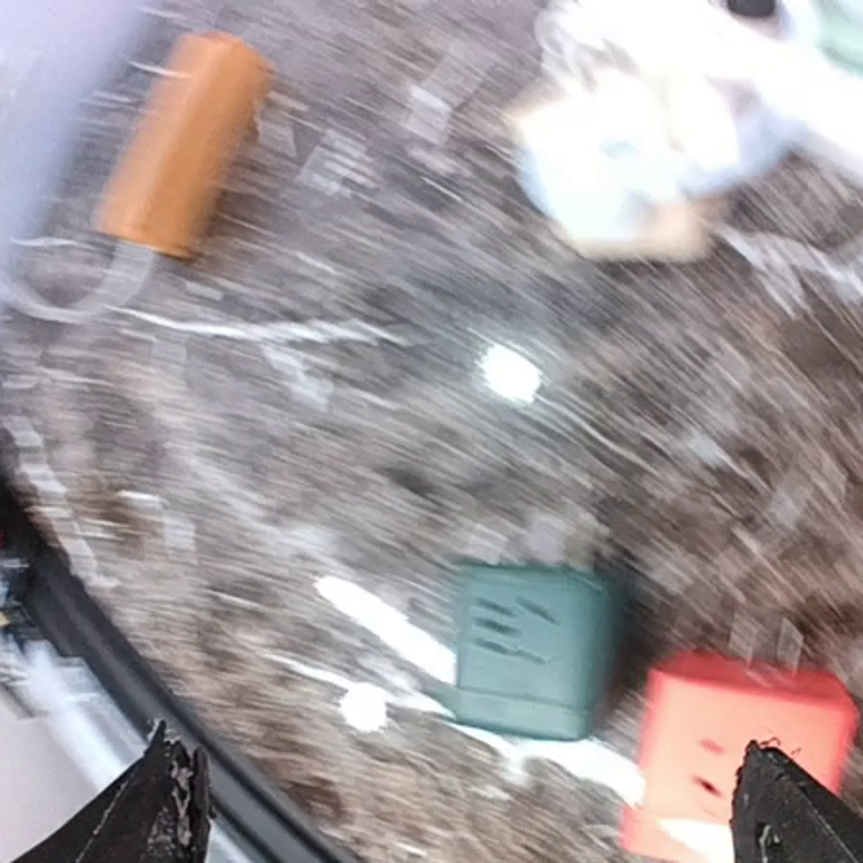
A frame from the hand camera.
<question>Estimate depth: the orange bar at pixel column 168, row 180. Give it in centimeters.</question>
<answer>Its depth is about 36.6 centimeters.</answer>
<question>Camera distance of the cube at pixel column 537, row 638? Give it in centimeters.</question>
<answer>Around 19.5 centimeters.</answer>
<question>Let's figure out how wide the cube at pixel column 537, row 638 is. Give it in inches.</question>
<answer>Probably around 2.0 inches.</answer>
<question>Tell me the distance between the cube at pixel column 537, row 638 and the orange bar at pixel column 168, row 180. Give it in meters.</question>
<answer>Close to 0.366 meters.</answer>
